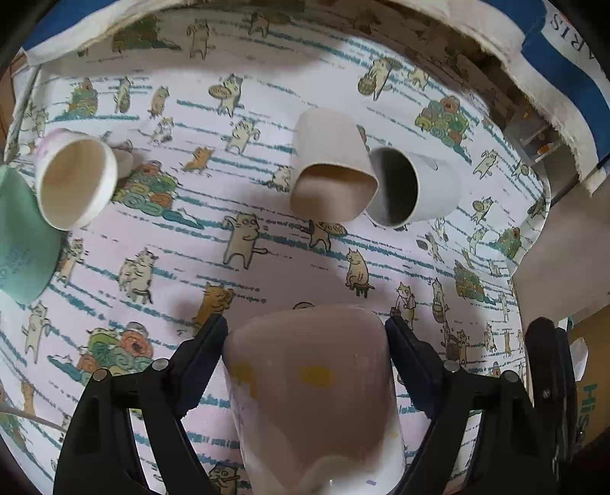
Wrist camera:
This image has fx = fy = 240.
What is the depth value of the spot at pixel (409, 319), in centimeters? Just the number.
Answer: 19.8
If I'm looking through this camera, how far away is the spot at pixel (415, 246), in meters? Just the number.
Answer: 0.247
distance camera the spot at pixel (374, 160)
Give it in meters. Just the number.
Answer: 0.226
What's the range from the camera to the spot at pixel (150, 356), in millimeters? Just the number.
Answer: 121
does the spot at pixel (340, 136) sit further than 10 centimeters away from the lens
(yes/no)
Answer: Yes
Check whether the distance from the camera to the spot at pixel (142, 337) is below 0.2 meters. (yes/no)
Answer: Yes
